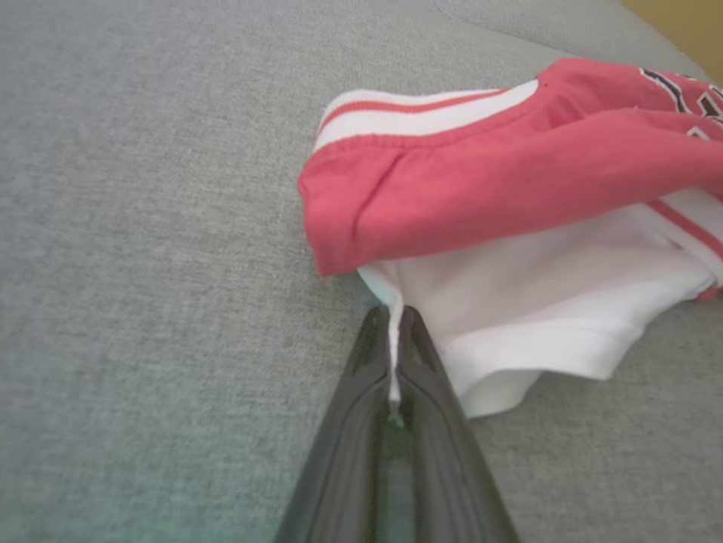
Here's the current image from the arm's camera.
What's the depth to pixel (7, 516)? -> approximately 66 mm
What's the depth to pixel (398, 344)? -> approximately 85 mm
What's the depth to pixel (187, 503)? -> approximately 72 mm
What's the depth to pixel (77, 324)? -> approximately 87 mm
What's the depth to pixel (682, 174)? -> approximately 84 mm
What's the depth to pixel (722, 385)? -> approximately 106 mm
